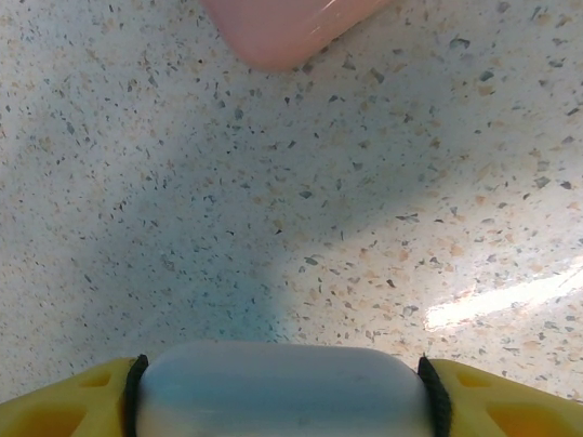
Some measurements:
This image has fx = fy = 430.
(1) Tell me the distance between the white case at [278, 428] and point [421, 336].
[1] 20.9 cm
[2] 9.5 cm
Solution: [2]
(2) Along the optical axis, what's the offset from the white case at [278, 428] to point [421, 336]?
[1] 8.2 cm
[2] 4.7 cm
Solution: [1]
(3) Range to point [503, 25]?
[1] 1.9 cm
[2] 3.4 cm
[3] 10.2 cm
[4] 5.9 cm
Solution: [3]
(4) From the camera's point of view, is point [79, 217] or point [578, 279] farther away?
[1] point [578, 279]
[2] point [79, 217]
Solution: [2]
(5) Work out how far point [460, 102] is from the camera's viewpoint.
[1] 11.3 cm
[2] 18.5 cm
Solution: [1]
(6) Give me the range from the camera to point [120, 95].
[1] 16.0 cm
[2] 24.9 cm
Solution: [1]
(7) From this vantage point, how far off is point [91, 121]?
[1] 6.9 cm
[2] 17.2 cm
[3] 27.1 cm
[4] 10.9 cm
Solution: [2]
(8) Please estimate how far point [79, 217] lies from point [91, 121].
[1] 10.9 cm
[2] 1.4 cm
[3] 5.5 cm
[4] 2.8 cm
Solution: [3]
